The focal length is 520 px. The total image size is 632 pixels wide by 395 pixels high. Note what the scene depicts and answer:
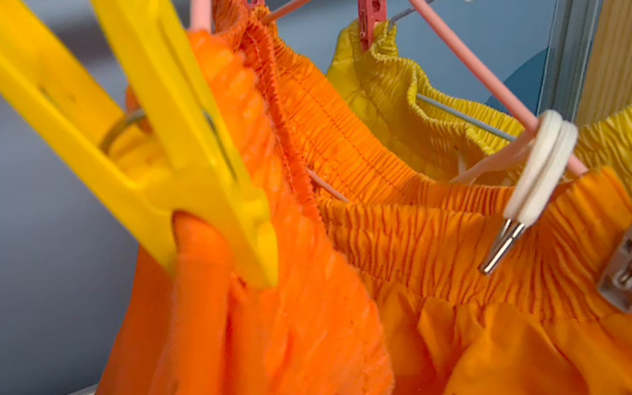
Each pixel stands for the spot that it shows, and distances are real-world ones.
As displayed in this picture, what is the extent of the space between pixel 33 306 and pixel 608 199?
0.492 m

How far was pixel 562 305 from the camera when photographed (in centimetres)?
21.6

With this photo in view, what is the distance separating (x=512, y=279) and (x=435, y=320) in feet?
0.121

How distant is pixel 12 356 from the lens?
0.486m

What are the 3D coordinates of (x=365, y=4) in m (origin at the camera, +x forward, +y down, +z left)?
(0.427, -0.136, -0.032)

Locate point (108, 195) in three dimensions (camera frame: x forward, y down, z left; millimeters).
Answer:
(77, 0, 33)

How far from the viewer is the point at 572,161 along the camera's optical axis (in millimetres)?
212

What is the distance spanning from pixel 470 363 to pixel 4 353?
47.3cm

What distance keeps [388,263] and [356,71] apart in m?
0.232

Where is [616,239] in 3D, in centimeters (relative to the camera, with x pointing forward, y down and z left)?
(20.1, 1.5, -10.1)

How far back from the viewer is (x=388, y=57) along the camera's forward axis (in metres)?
0.423

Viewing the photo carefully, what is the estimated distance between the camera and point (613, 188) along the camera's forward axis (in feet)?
0.659

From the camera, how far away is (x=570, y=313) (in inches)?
8.41

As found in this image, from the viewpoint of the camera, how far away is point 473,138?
356mm

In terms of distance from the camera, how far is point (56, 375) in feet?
1.710

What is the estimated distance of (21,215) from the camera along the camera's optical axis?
447 mm
